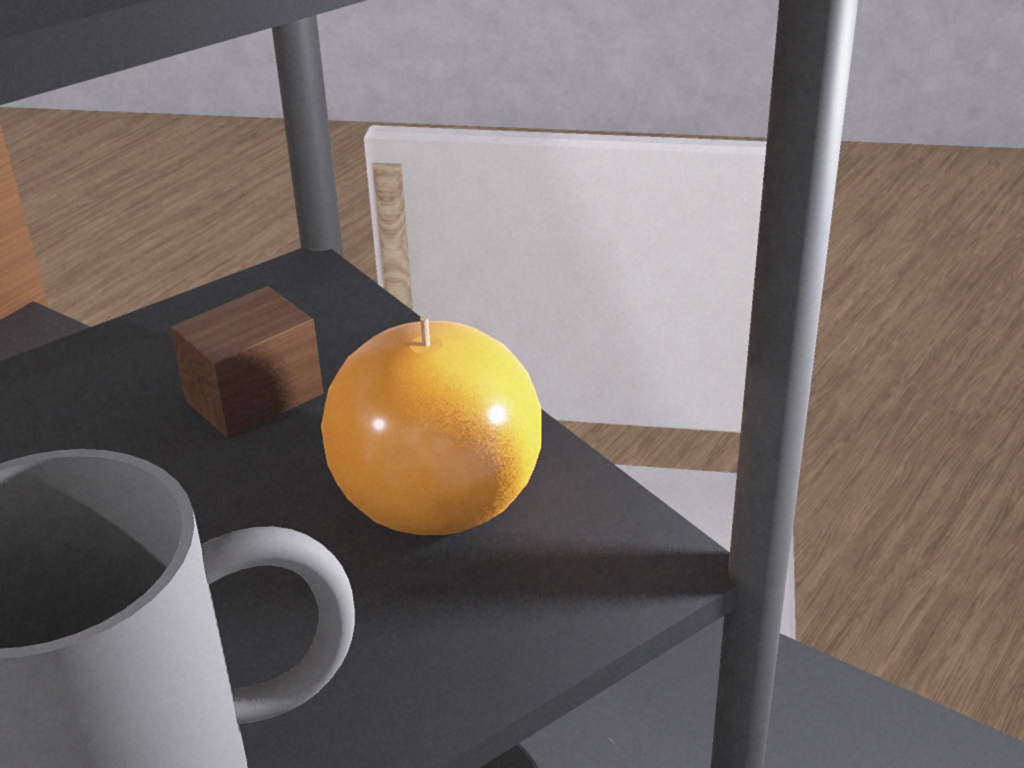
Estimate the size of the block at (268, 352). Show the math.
Actual span ≈ 5.6 cm
Endpoints: (183, 389), (315, 333)
Span in the image = √((315 - 183)² + (389 - 333)²) = 143 px
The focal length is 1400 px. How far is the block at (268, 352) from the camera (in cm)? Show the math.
Depth = focal length × actual span / span in the image = 1400 × 5.6 / 143 = 54.8 cm
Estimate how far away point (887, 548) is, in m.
2.064
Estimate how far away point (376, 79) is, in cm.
320.8
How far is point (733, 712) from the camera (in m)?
0.489
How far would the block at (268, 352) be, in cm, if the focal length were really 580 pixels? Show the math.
Depth = focal length × actual span / span in the image = 580 × 5.6 / 143 = 22.7 cm
